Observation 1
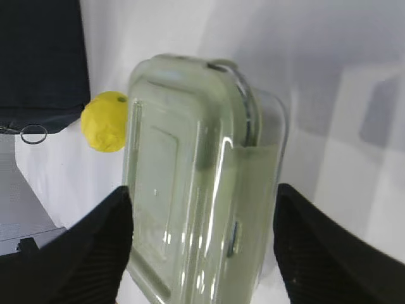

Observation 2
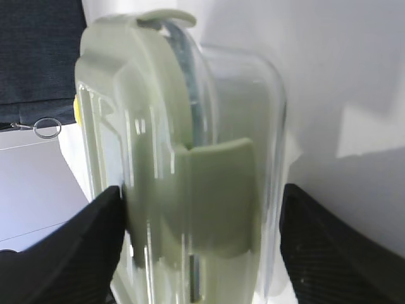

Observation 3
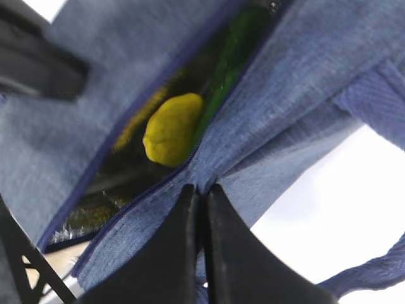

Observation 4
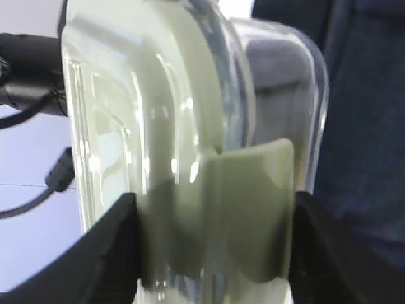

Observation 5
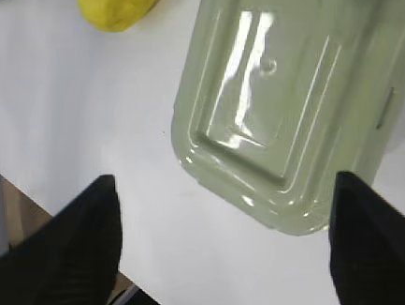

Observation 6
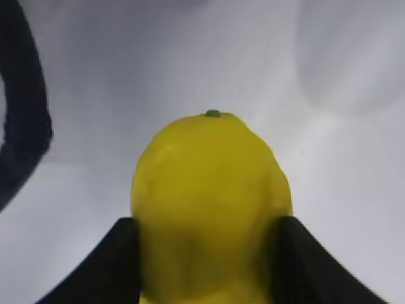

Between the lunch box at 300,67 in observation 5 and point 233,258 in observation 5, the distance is 16.0 centimeters.
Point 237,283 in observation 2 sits 10.6 centimeters from the camera.
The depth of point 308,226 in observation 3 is 28.2 centimeters.
